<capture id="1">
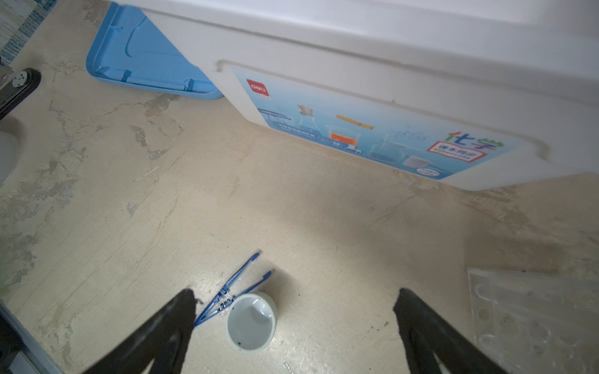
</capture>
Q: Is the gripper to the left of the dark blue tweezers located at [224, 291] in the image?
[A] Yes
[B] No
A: B
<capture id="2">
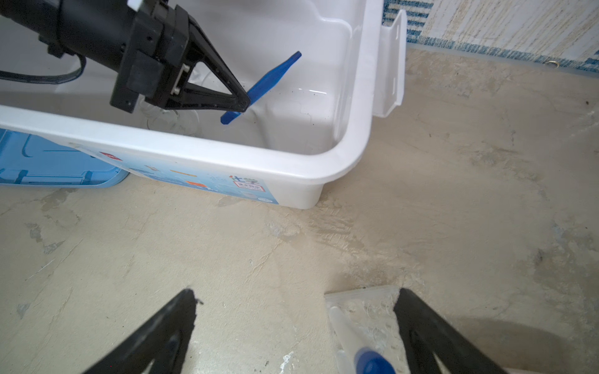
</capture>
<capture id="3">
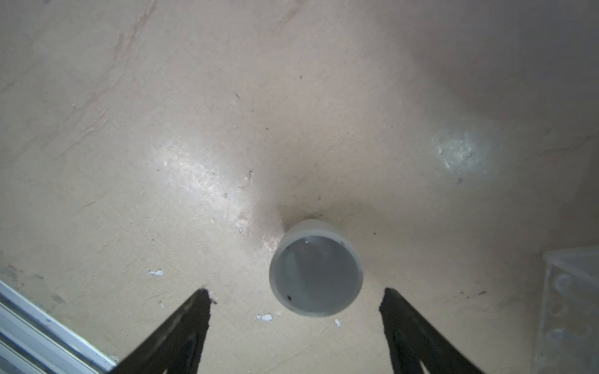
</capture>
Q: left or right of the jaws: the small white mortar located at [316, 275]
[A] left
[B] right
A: B
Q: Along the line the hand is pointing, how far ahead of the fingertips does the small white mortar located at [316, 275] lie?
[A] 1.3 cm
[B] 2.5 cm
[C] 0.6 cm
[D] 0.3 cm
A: B
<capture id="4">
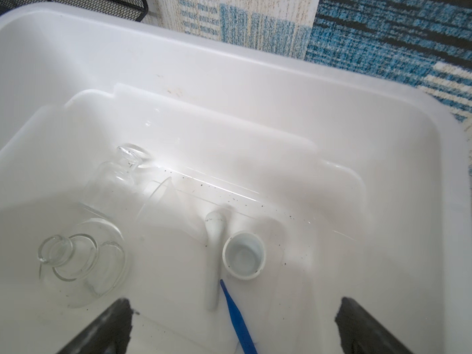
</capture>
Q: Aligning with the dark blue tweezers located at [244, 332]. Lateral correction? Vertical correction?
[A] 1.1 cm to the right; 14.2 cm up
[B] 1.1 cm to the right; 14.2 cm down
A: B
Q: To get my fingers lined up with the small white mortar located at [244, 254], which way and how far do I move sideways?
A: 1.3 cm to the right
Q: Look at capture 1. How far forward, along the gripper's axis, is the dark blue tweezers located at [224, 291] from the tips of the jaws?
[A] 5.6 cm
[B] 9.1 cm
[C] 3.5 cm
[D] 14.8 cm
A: B
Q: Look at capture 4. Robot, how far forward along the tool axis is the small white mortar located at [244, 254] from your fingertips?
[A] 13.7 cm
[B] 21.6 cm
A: A
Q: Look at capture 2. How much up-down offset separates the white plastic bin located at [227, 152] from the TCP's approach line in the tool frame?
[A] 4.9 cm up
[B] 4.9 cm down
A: A
